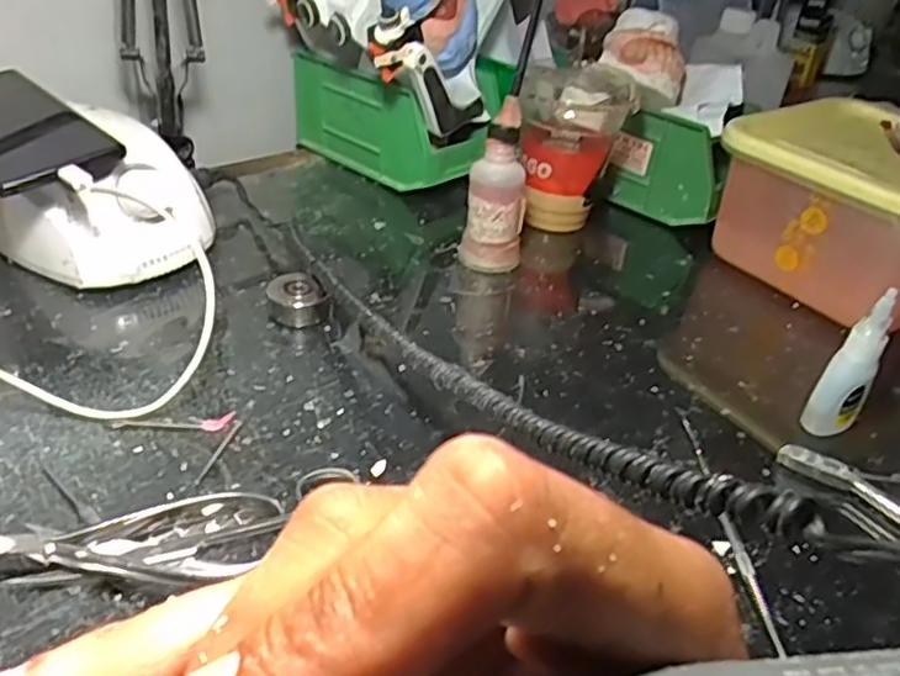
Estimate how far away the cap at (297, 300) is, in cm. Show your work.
Edges: (267, 300), (329, 300)
True size ≈ 3.9 cm
Size in the image = 329 − 267 = 62 px
Focal length ≈ 750 px
Depth = focal length × true size / size in the image = 750 × 3.9 / 62 = 47.2 cm
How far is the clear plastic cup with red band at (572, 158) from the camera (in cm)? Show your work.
Edges: (574, 66), (574, 232)
True size ≈ 13.2 cm
Size in the image = 232 − 66 = 166 px
Depth = focal length × true size / size in the image = 750 × 13.2 / 166 = 59.6 cm
